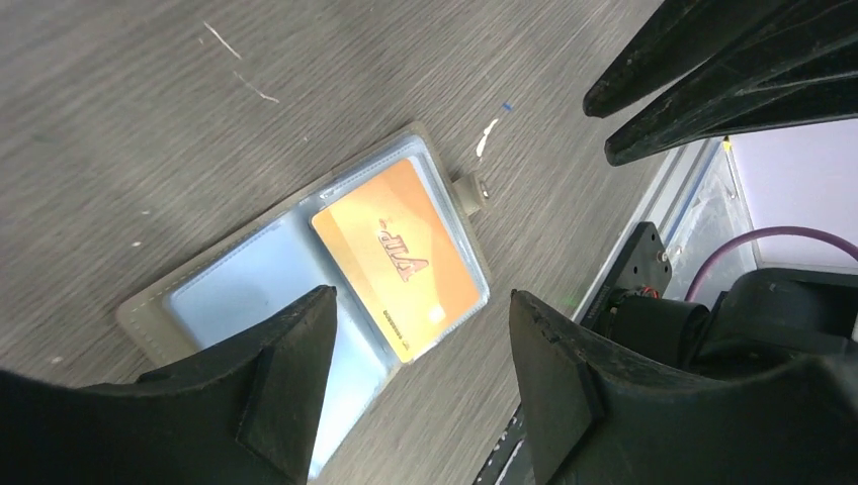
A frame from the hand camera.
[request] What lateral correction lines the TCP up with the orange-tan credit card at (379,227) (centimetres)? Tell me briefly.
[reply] 2.0 centimetres to the left or so.
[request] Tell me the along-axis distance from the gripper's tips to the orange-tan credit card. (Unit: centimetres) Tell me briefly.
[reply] 5.1 centimetres forward.
